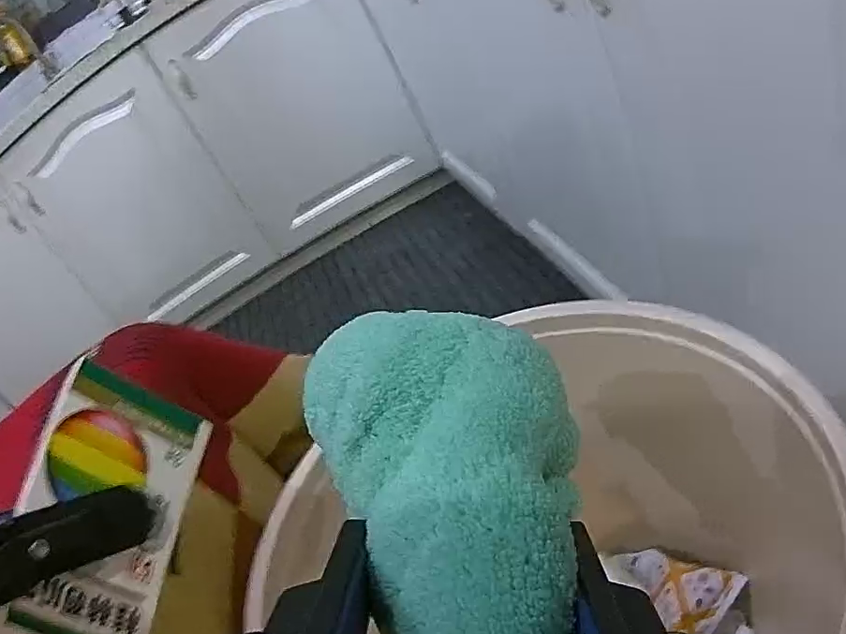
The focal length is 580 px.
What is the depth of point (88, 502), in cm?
13.4
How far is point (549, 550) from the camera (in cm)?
9.3
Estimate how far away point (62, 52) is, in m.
1.186
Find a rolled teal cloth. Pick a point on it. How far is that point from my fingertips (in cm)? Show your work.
Where the fingertips would meet: pixel (457, 553), depth ≈ 12.9 cm
Rolled teal cloth: pixel (449, 460), depth ≈ 10.1 cm
Ahead = object depth - fingertip depth = 10.1 - 12.9 = -2.8 cm
Right of the fingertips ≈ -0.2 cm
Down from the fingertips ≈ -2.5 cm
Distance = √(ahead² + right² + down²) = √((-2.8)² + (-0.2)² + (-2.5)²) = 3.8 cm
